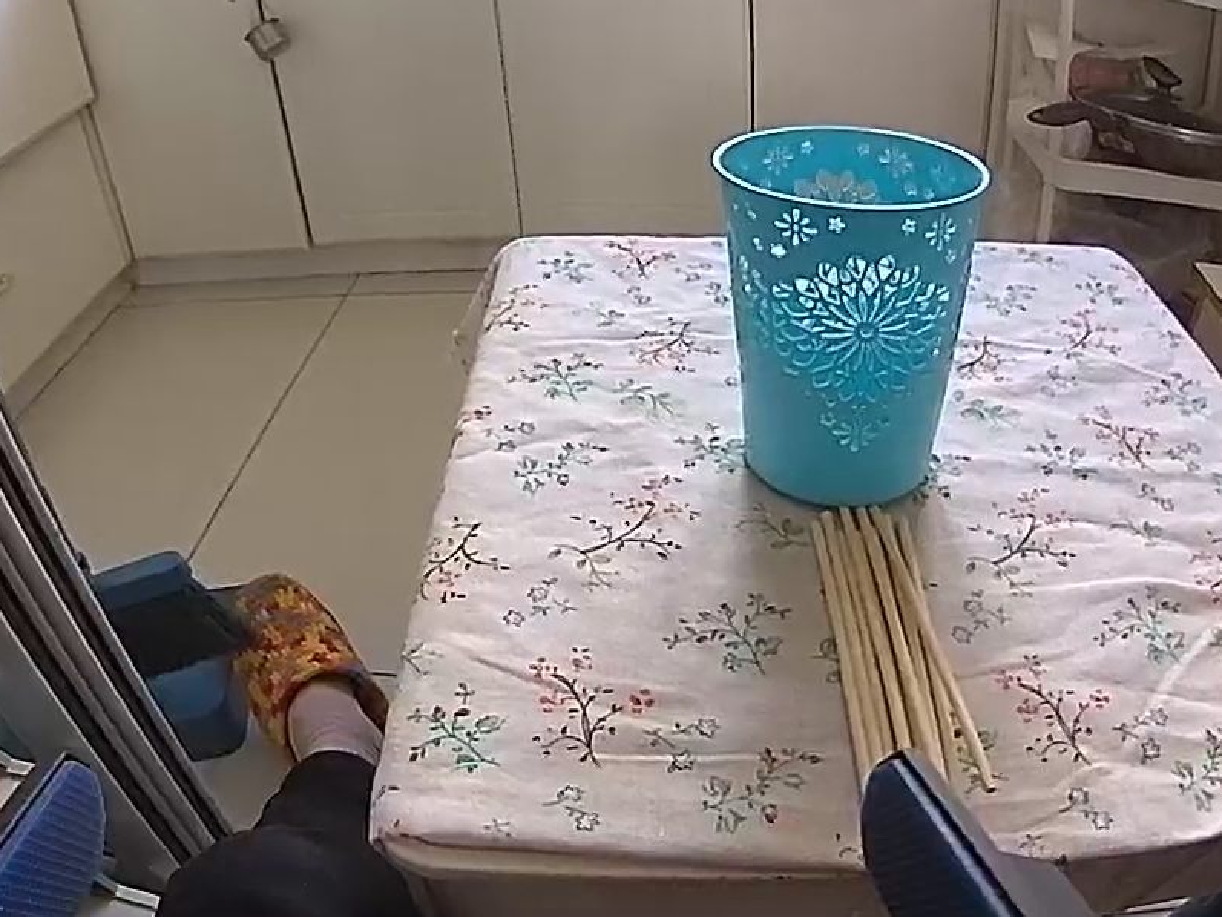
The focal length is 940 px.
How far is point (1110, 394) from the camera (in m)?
0.485
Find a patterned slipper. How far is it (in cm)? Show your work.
Pixel: (299, 649)
Edges: (247, 696), (347, 635)
Size in pixels = √((347 - 247)² + (696 - 635)²) = 117 px
Physical size ≈ 10.7 cm
Depth = focal length × physical size / size in pixels = 940 × 10.7 / 117 = 86.0 cm
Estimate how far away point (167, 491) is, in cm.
123.5
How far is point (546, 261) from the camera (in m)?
0.667
